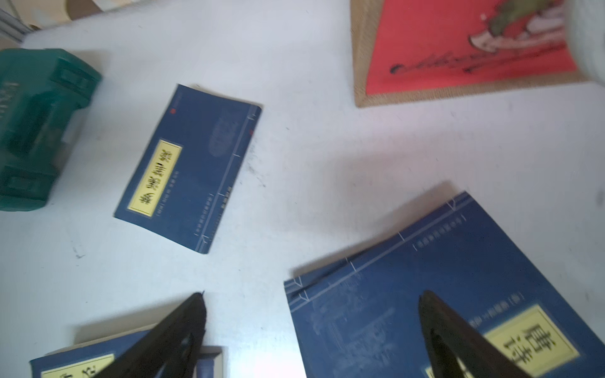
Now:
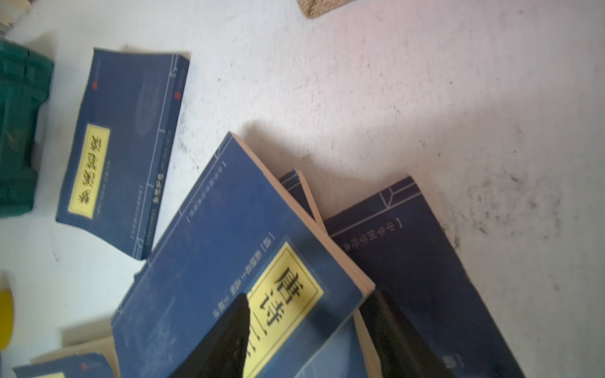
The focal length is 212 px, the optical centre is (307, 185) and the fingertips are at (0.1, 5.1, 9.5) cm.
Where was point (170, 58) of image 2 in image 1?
[249, 106]
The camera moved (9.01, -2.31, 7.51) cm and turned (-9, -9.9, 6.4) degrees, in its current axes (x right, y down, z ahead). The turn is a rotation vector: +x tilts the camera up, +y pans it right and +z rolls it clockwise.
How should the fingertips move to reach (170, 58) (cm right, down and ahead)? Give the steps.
In image 1: (249, 106)
Lens distortion: small
Without the rotation = (249, 106) rotated by (9, 9.9, -6.4) degrees = (274, 75)
Parallax in x = 274 − 170 = 104 px
Pixels from centre = 274 − 307 = -33 px
Depth = (focal length × move right − pixels from centre × move ahead) / parallax = (212 × 9.01 − (-33) × 7.51) / 104 = (1910.12 − (-247.83)) / 104 = 2157.95 / 104 = 20.7 cm
Right of the camera ≈ -13.4 cm
Down from the camera ≈ -11.6 cm
From the fingertips = (right, down, depth) − fingertips = (-13.4, -11.6, 20.7) − (0.1, 5.1, 9.5) = (-13.5, -16.7, 11.2) cm
Between the fingers? no
